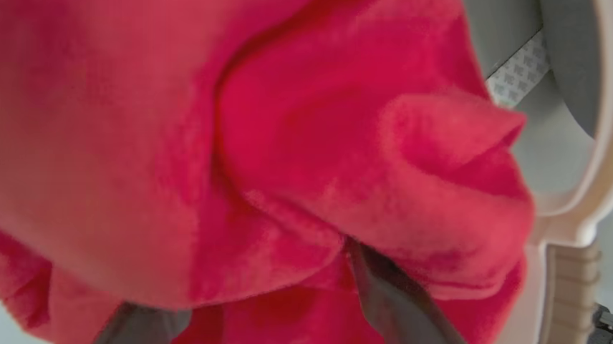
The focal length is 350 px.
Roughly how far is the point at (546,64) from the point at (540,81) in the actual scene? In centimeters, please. That's roughly 1.4cm.
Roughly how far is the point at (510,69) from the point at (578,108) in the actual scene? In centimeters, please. That's roughly 6.4cm.
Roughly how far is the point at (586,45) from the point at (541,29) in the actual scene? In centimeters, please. That's roughly 4.2cm.
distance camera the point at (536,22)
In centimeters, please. It's about 28.9cm away.
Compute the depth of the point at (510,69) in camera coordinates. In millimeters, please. I'd say 292mm.
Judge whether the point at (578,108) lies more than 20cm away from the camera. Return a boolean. True
